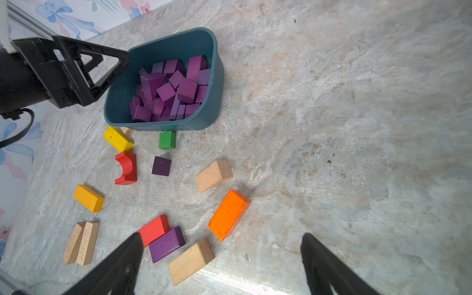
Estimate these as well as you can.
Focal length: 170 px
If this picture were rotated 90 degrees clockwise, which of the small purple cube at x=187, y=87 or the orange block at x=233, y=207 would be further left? the orange block
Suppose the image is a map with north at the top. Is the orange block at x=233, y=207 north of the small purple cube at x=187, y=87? no
